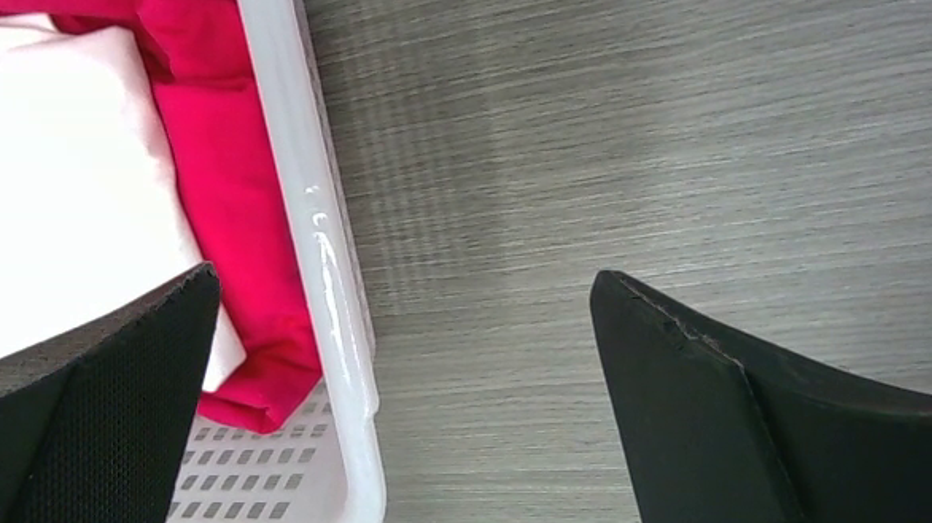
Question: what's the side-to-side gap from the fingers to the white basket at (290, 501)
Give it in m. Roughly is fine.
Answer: 0.05 to the left

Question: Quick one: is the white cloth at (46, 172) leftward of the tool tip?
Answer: Yes.

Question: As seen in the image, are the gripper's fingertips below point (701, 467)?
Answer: No.

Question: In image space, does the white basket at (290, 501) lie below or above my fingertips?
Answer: Below.

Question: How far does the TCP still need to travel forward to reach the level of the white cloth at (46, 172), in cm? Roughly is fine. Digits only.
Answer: 10

